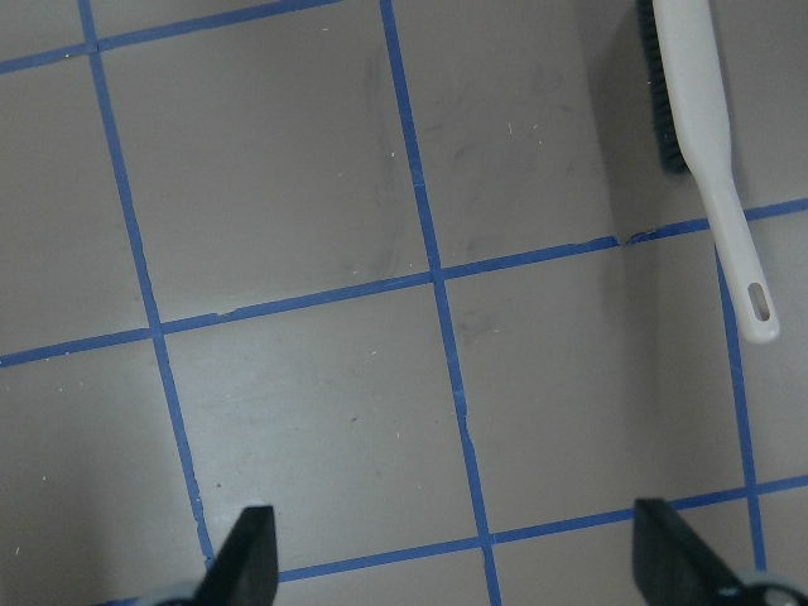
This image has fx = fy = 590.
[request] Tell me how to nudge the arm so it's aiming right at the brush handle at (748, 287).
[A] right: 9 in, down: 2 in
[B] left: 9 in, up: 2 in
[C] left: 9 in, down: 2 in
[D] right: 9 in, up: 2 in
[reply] [D]
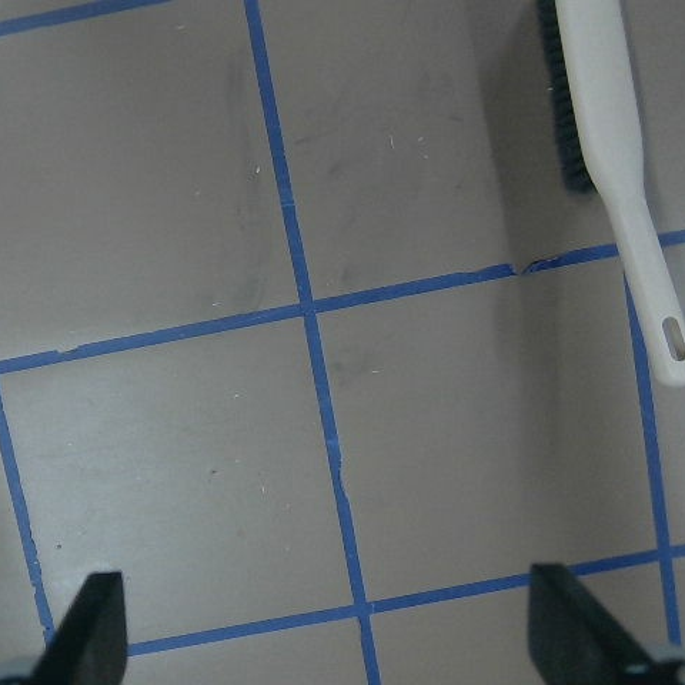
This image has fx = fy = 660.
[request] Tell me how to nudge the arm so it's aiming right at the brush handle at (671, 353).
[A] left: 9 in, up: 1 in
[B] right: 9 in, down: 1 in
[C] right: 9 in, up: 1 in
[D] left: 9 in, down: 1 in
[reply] [C]
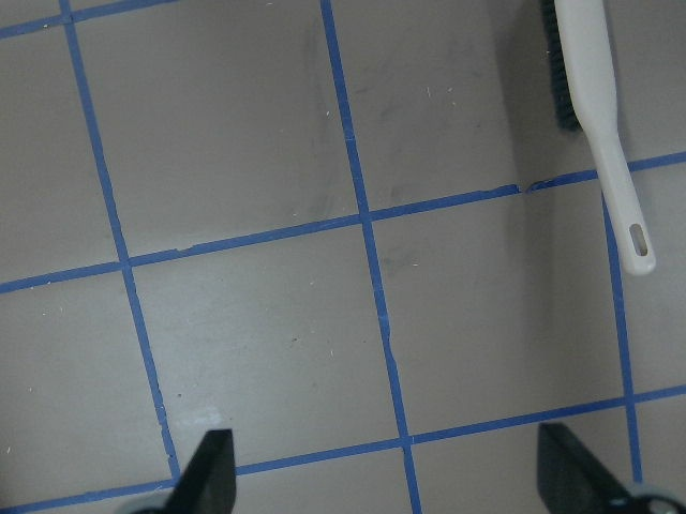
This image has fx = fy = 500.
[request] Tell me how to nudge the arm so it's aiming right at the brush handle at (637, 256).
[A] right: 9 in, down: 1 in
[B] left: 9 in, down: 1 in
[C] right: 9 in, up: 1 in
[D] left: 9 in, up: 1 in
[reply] [C]
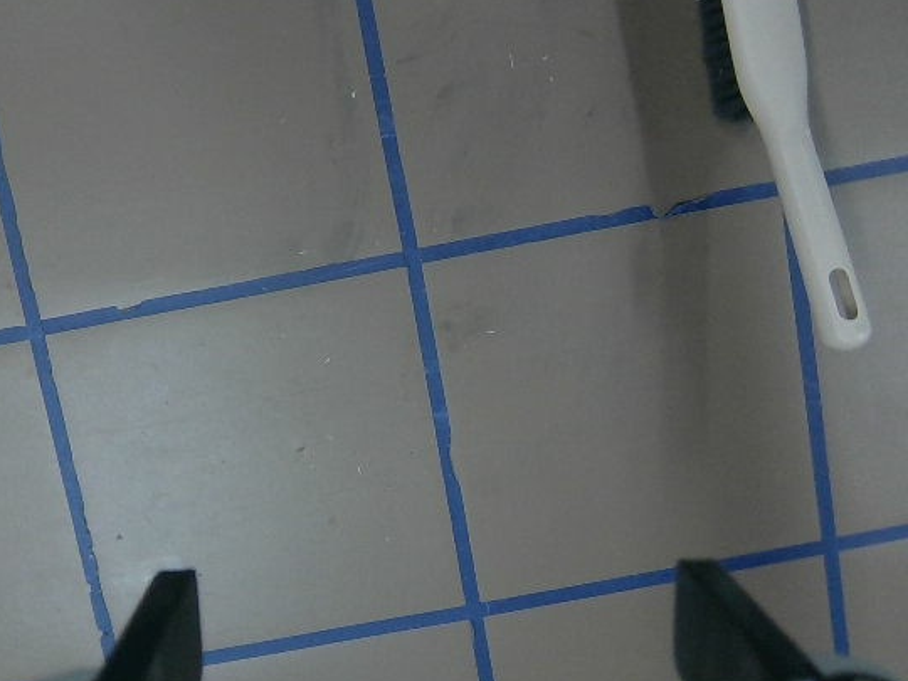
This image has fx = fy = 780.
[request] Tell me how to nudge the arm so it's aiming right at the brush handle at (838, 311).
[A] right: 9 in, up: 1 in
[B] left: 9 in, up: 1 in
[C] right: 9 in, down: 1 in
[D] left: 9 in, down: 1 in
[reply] [A]
